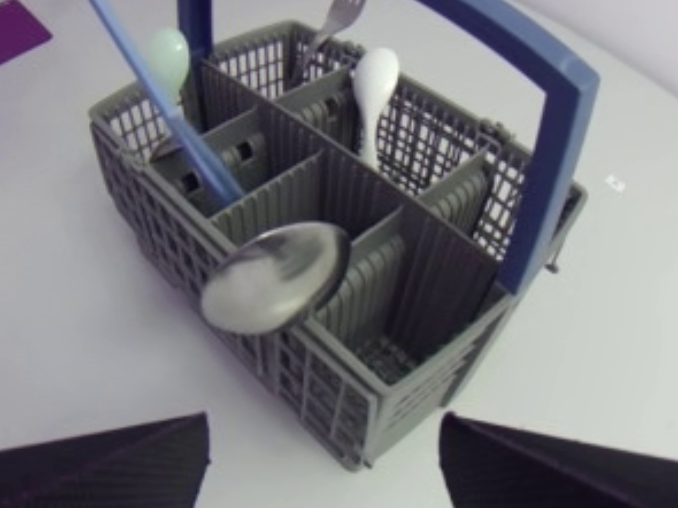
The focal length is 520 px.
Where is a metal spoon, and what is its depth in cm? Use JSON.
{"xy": [276, 279], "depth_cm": 13.7}
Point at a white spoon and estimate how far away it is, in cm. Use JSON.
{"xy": [375, 74], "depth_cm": 27.3}
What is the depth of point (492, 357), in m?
0.31
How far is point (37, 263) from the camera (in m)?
0.33
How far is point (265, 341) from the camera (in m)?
0.23
